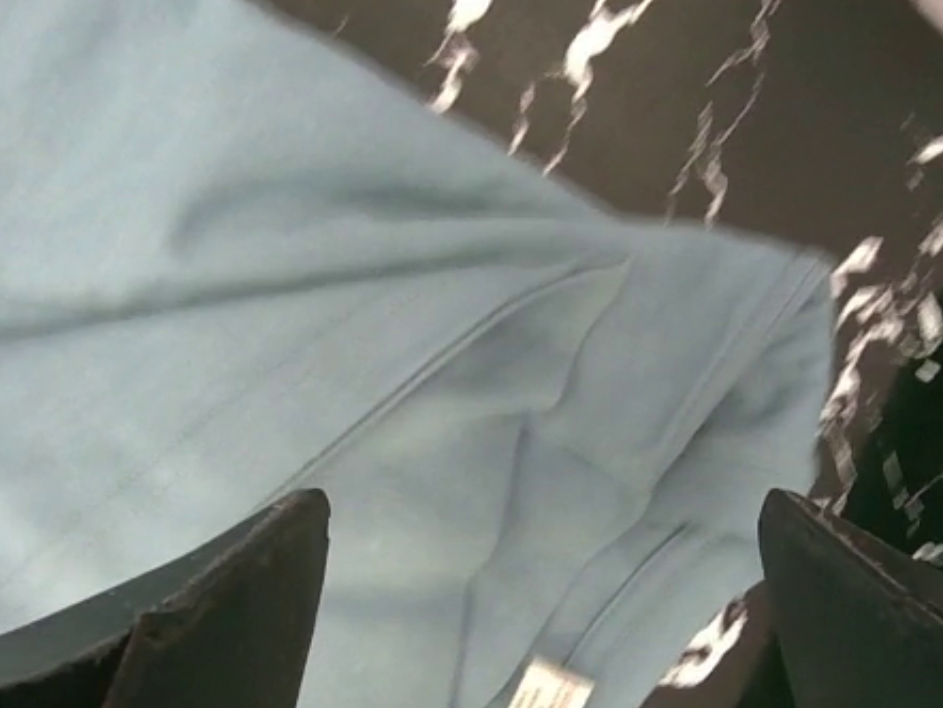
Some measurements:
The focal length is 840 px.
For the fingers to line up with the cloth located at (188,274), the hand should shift 8.9 centimetres left.
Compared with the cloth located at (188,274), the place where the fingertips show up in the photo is lower.
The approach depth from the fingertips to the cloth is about 7.8 centimetres.
